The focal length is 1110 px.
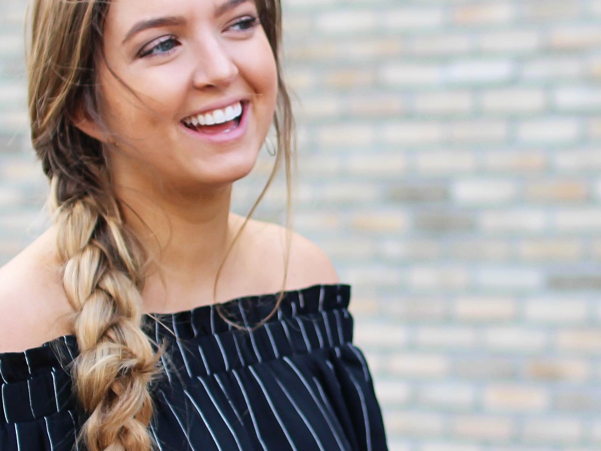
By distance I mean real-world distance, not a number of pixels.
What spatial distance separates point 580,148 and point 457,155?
1.32 feet

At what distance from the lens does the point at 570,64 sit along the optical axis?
3.59 metres

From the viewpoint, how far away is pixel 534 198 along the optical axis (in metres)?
3.62

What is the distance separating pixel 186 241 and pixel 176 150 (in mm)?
207

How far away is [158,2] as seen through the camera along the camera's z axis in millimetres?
1477

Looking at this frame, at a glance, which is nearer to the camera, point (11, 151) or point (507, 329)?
point (507, 329)

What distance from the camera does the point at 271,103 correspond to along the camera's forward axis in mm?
1587

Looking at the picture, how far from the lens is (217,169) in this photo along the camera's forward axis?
150 cm

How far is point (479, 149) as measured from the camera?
12.1 ft

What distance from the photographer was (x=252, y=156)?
1.53 m

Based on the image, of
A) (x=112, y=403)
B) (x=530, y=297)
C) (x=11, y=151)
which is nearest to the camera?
(x=112, y=403)

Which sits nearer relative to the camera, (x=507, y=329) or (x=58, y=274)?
(x=58, y=274)

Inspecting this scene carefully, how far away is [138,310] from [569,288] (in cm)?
236

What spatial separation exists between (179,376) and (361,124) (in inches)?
93.8

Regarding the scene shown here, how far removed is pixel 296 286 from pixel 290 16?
7.35ft

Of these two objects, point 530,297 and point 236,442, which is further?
point 530,297

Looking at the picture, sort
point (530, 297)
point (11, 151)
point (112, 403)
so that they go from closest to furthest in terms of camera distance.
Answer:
1. point (112, 403)
2. point (530, 297)
3. point (11, 151)

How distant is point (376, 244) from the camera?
12.5ft

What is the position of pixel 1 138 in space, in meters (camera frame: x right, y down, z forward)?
(-1.18, -0.34, 4.37)

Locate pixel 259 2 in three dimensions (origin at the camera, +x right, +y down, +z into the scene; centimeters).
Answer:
(-6, -34, 170)

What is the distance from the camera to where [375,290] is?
150 inches

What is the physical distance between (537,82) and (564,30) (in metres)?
0.18

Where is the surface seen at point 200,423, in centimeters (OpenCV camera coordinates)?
(-14, 28, 153)
